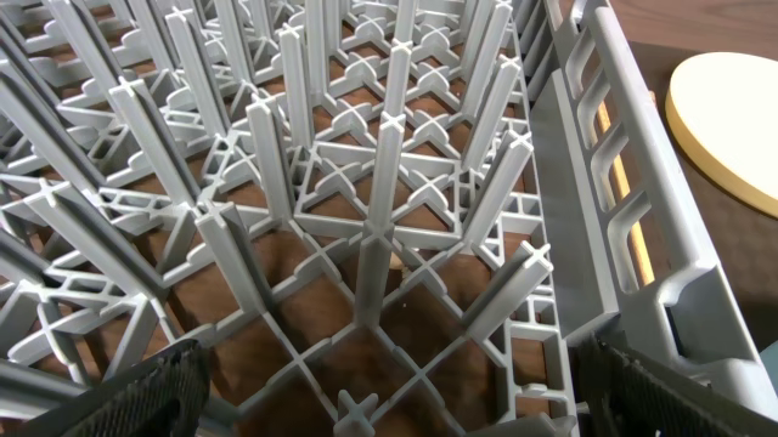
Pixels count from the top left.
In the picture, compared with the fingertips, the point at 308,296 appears higher.
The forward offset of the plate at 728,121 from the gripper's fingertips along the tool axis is 23 centimetres.
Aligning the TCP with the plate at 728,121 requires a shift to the right.
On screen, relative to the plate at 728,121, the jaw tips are lower.
